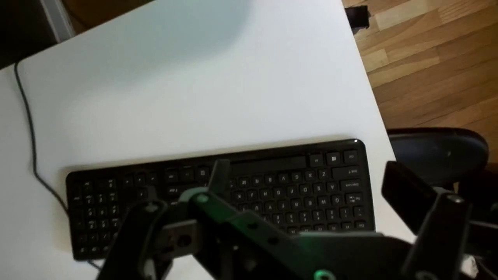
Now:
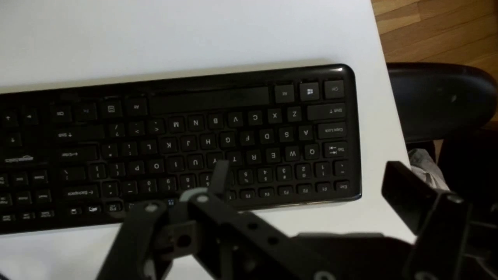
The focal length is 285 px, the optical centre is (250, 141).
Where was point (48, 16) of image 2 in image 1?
[163, 115]
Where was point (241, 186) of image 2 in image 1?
[288, 224]
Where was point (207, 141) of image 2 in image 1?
[265, 193]
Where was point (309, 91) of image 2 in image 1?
[333, 158]
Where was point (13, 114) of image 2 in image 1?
[142, 177]
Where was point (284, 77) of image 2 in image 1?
[315, 149]
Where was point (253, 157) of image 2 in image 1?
[296, 204]
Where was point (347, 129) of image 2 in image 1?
[361, 184]
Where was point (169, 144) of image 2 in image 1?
[239, 196]
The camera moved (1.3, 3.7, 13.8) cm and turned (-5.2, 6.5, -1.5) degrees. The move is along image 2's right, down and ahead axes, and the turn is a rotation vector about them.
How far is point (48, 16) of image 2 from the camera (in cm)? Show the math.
In image 1: (163, 115)
Lens distortion: small
Without the rotation = (163, 115) rotated by (5.2, -6.5, 1.5) degrees = (126, 84)
Disparity in x = 126 - 48 = 78 px
Pixels from centre = 126 - 250 = -124 px
Depth = (focal length × move right - pixels from centre × move ahead) / disparity = (285 × 1.3 - (-124) × 13.8) / 78 = (370.5 - (-1711.2)) / 78 = 2081.7 / 78 = 26.7 cm
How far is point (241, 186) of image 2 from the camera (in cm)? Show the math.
In image 1: (288, 224)
Lens distortion: small
Without the rotation = (288, 224) rotated by (5.2, -6.5, 1.5) degrees = (253, 197)
Disparity in x = 253 - 241 = 12 px
Pixels from centre = 253 - 250 = 3 px
Depth = (focal length × move right - pixels from centre × move ahead) / disparity = (285 × 1.3 - 3 × 13.8) / 12 = (370.5 - 41.4) / 12 = 329.1 / 12 = 27.4 cm
